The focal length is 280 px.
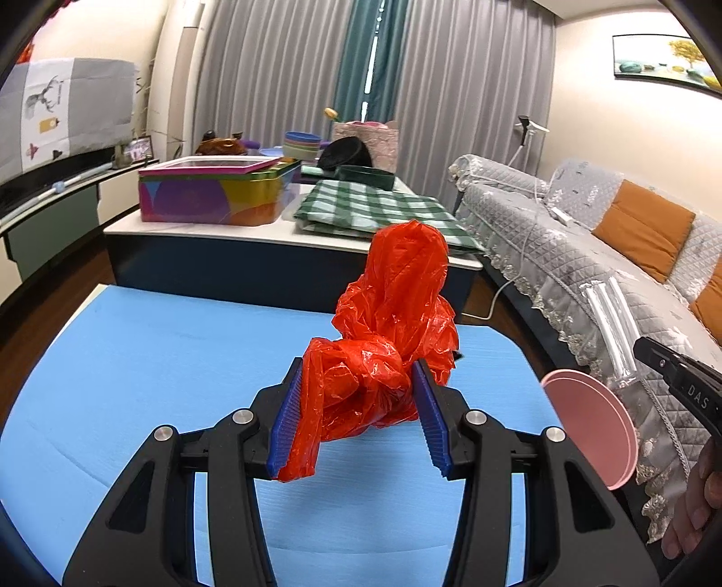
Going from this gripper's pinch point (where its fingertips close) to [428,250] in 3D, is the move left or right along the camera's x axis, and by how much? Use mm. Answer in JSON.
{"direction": "right", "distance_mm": 31}

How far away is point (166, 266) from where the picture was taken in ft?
1.101

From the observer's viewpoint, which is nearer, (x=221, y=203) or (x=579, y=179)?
(x=221, y=203)

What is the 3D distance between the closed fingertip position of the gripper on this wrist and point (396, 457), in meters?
0.145

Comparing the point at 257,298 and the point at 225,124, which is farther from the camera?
the point at 225,124

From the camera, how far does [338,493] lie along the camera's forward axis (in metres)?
0.182

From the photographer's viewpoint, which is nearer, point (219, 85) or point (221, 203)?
point (221, 203)

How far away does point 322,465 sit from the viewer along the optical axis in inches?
7.95

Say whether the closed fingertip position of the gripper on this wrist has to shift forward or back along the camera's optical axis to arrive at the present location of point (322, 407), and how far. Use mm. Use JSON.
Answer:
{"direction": "back", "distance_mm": 30}

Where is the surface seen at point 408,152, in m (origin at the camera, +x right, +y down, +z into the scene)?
(0.360, -1.099, 1.930)

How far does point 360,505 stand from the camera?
0.575 feet

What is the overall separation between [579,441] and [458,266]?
46.1cm

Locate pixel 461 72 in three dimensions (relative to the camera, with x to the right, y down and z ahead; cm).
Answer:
(78.3, -173.5, 154.8)

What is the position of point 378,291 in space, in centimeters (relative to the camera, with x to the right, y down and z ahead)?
(0.8, -0.2, 13.5)

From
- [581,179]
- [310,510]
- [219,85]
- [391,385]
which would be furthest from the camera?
[219,85]

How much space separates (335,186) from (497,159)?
206.4 centimetres

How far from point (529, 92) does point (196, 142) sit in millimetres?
2798

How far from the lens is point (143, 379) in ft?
0.737

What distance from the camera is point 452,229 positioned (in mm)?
400

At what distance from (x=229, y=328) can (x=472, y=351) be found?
1.060 feet

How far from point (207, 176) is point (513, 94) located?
2476 mm

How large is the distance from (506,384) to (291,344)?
0.276 m

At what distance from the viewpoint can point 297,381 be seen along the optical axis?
0.099m

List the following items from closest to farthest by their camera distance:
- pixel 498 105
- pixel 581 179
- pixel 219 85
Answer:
pixel 581 179
pixel 219 85
pixel 498 105

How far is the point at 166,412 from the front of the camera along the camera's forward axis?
8.02 inches

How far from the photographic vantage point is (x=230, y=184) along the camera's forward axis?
31.7 cm

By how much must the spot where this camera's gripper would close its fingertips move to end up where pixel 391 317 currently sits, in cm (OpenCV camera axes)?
(1.4, -2.4, 0.1)
